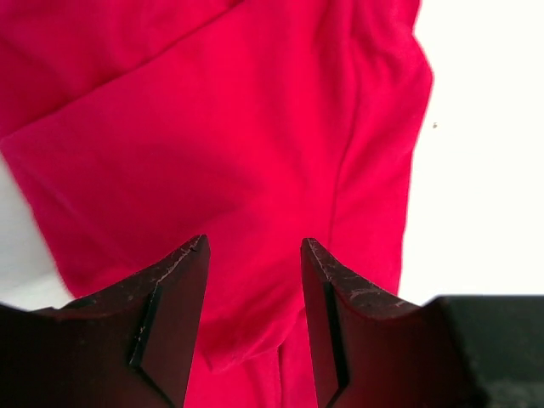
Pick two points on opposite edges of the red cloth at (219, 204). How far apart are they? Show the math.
Real span ≈ 21.9 cm
Edge pixels: (30, 204), (405, 204)
Span in the image = 405 - 30 = 375 px
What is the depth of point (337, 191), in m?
0.208
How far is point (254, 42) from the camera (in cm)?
16.0
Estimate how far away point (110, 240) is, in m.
0.157
